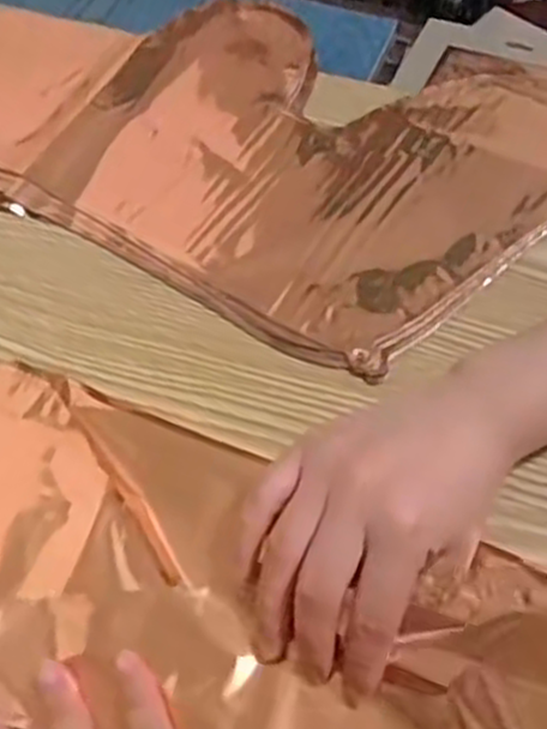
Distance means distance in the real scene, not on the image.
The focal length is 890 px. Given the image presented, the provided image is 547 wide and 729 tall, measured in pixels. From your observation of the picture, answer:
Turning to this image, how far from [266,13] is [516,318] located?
0.268 metres

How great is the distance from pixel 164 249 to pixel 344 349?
11.2cm

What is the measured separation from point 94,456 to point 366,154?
21.9cm

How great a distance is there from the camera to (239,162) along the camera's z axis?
49.3 centimetres

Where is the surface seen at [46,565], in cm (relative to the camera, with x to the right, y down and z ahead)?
(-9.4, 8.2, 39.2)

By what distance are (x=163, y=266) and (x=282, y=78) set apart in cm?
14.8

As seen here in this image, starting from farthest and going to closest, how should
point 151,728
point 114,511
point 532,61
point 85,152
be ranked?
point 532,61
point 85,152
point 114,511
point 151,728

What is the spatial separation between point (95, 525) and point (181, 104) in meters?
0.252

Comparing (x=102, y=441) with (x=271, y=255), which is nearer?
(x=102, y=441)

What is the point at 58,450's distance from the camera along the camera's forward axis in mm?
416

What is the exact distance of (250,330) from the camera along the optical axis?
1.448 ft

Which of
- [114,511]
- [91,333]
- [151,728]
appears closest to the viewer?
[151,728]

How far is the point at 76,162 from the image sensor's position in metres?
0.497

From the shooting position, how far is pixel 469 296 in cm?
44.1

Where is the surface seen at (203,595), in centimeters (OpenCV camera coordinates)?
(-2.8, 9.2, 38.1)

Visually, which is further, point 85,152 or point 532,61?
point 532,61

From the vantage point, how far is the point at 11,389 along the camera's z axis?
0.433 meters

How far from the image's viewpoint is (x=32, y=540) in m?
0.398

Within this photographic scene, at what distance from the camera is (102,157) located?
19.60 inches

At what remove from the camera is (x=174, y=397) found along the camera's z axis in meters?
0.429

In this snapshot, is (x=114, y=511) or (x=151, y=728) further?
(x=114, y=511)

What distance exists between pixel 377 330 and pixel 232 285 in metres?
0.078

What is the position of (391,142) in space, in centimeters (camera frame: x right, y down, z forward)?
(6.7, -12.7, 49.1)
